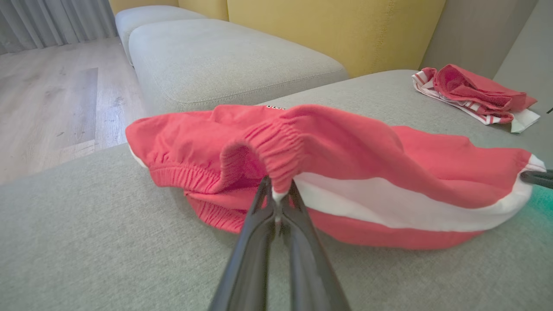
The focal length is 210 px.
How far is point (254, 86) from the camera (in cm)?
51.1
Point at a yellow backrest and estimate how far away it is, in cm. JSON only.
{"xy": [371, 33], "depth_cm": 61.1}
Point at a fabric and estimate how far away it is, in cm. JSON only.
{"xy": [181, 50], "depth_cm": 65.2}
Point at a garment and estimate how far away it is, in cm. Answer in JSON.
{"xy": [408, 189], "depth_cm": 13.6}
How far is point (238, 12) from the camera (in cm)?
119.9
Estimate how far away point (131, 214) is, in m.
0.175
